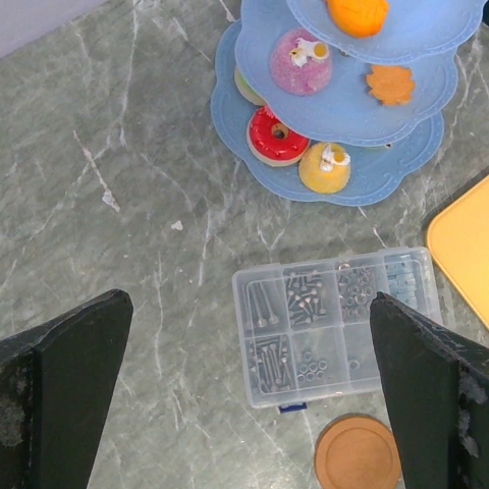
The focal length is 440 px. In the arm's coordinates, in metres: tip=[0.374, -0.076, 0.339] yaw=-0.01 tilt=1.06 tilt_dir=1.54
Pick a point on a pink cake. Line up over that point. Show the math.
Pink cake: at (301, 60)
Where the gripper would land: (248, 314)
Offset right in the image ≈ 0.039 m
Offset up in the image ≈ 0.203 m
Image right, in the arm's axes = (cos(yaw), sin(yaw)) = (cos(-0.01), sin(-0.01)) = (1.000, -0.010)
Image up, in the arm's axes = (-sin(yaw), cos(yaw)) = (0.010, 1.000)
Move = offset right * image right + offset up * image up = 0.039 * (1.000, -0.010) + 0.203 * (0.010, 1.000) = (0.041, 0.203) m
Target = tip + move = (0.374, -0.076) + (0.041, 0.203) = (0.415, 0.127) m
Length of the move = sqrt(0.041^2 + 0.203^2) = 0.207 m
Lined up to begin with (within 0.02 m)? 0.207 >= 0.02, so no
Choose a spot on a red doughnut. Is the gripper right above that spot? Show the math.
Red doughnut: at (277, 145)
Where the gripper would land: (248, 314)
Offset right in the image ≈ 0.027 m
Offset up in the image ≈ 0.174 m
Image right, in the arm's axes = (cos(yaw), sin(yaw)) = (cos(-0.01), sin(-0.01)) = (1.000, -0.010)
Image up, in the arm's axes = (-sin(yaw), cos(yaw)) = (0.010, 1.000)
Move = offset right * image right + offset up * image up = 0.027 * (1.000, -0.010) + 0.174 * (0.010, 1.000) = (0.029, 0.174) m
Target = tip + move = (0.374, -0.076) + (0.029, 0.174) = (0.403, 0.098) m
Length of the move = sqrt(0.029^2 + 0.174^2) = 0.176 m
Lined up (within 0.02 m)? 0.176 >= 0.02, so no
